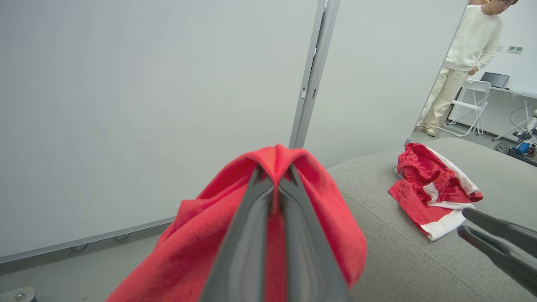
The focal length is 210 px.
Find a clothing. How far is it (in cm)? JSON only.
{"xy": [450, 80], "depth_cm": 221.0}
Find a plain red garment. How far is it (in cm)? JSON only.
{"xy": [437, 191], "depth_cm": 39.0}
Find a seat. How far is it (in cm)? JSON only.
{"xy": [472, 85], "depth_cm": 253.0}
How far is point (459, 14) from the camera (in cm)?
102.1
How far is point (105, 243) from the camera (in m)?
0.581
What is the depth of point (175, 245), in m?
0.082
